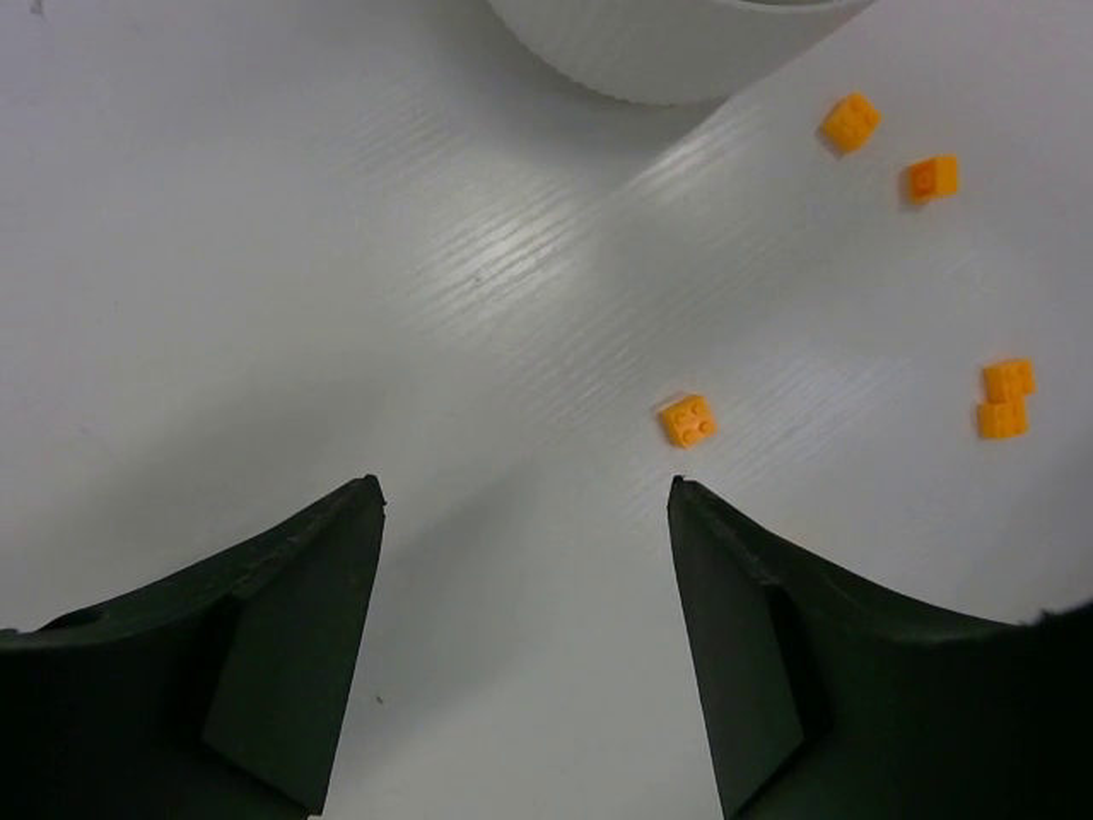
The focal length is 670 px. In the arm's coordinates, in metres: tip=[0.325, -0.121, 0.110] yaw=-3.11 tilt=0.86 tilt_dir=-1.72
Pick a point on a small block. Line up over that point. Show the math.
Small block: at (851, 120)
Spot straight below the gripper: (478, 452)
Gap right in the picture: about 0.149 m
Gap up in the picture: about 0.128 m
Picture right, in the arm's axes = (cos(yaw), sin(yaw)) = (cos(-3.11), sin(-3.11)) = (-1.000, -0.032)
Picture up, in the arm's axes = (-sin(yaw), cos(yaw)) = (0.032, -1.000)
Move = gap right * picture right + gap up * picture up = 0.149 * (-1.000, -0.032) + 0.128 * (0.032, -1.000) = (-0.145, -0.133) m
Target = tip + move = (0.325, -0.121) + (-0.145, -0.133) = (0.180, -0.254) m
Distance to move = sqrt((-0.145)^2 + (-0.133)^2) = 0.197 m
Lined up to begin with (within 0.02 m)? 0.197 >= 0.02, so no
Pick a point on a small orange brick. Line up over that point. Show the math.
Small orange brick: at (689, 419)
Spot straight below the gripper: (478, 452)
Gap right in the picture: about 0.081 m
Gap up in the picture: about 0.010 m
Picture right, in the arm's axes = (cos(yaw), sin(yaw)) = (cos(-3.11), sin(-3.11)) = (-1.000, -0.032)
Picture up, in the arm's axes = (-sin(yaw), cos(yaw)) = (0.032, -1.000)
Move = gap right * picture right + gap up * picture up = 0.081 * (-1.000, -0.032) + 0.010 * (0.032, -1.000) = (-0.081, -0.013) m
Target = tip + move = (0.325, -0.121) + (-0.081, -0.013) = (0.244, -0.134) m
Distance to move = sqrt((-0.081)^2 + (-0.013)^2) = 0.082 m
Lined up to begin with (within 0.02 m)? 0.082 >= 0.02, so no
